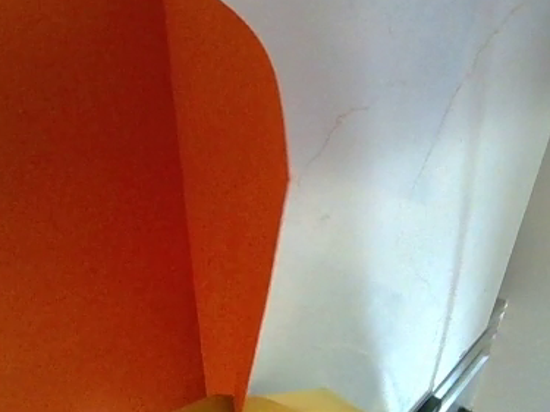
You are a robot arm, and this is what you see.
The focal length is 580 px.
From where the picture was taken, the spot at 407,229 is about 318 mm away.
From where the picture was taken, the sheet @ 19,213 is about 115 mm away.
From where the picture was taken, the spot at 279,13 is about 165 mm away.
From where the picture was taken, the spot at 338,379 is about 310 mm away.
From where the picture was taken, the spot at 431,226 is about 353 mm away.
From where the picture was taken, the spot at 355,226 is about 260 mm away.
